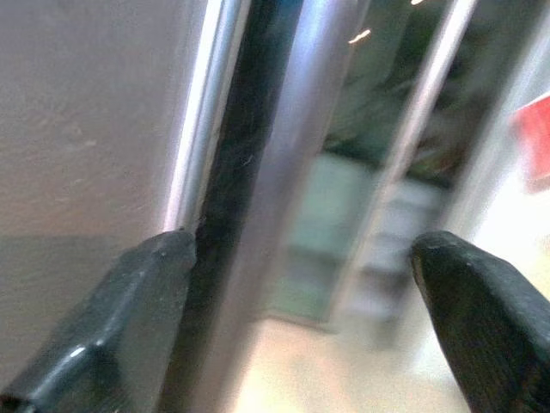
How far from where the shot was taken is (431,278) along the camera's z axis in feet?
0.294

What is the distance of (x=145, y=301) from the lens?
0.224 feet

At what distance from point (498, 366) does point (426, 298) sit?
30mm

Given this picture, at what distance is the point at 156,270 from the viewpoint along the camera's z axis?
0.244 ft

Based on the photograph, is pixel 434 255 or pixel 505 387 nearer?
pixel 505 387

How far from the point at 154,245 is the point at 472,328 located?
7.1 cm

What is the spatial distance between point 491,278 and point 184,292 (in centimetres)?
7.2

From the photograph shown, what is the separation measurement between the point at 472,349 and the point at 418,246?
0.032m

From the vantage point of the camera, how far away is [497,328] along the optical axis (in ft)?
0.212

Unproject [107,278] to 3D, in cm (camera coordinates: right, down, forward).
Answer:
(-3.5, 1.4, 7.1)

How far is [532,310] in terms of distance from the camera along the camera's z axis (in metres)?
0.062

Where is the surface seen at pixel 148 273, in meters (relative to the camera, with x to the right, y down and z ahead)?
(-0.027, 0.014, 0.072)

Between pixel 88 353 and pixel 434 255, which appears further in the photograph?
pixel 434 255

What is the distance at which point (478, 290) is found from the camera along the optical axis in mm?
71

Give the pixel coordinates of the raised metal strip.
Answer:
[202,113]

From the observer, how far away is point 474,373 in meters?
0.070

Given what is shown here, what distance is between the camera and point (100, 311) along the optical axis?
0.200 ft
